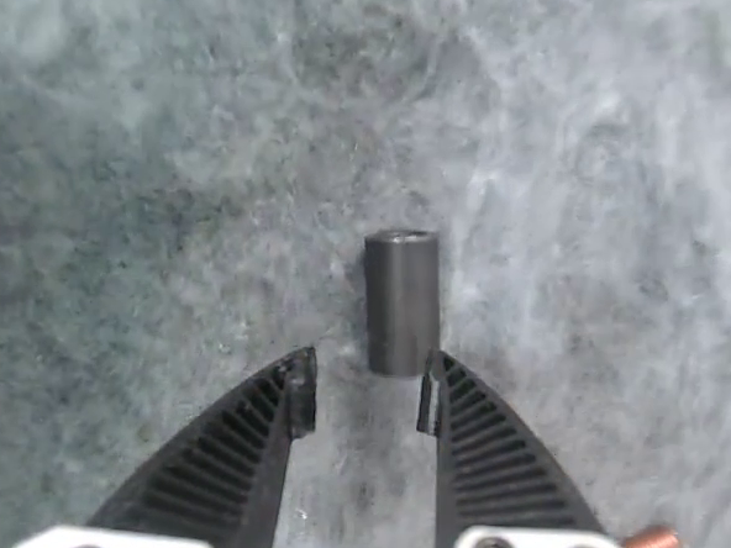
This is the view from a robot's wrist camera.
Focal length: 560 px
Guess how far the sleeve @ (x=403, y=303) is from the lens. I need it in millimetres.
The depth of the sleeve @ (x=403, y=303) is 142 mm.
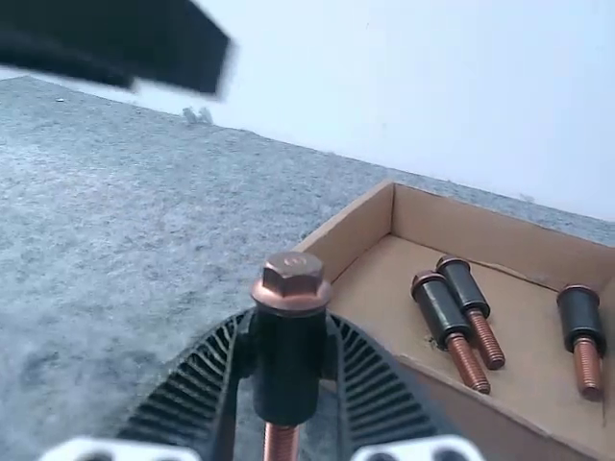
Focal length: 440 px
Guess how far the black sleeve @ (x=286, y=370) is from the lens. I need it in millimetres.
The depth of the black sleeve @ (x=286, y=370) is 113 mm.
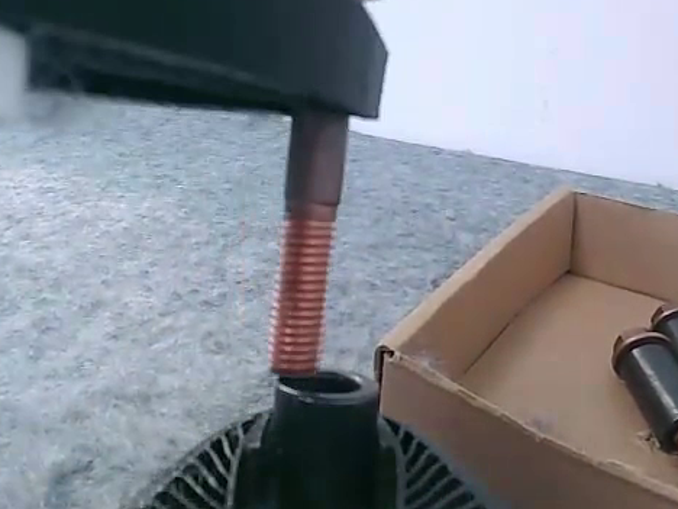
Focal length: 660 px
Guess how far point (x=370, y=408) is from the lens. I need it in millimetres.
The depth of point (x=370, y=408) is 117 mm.
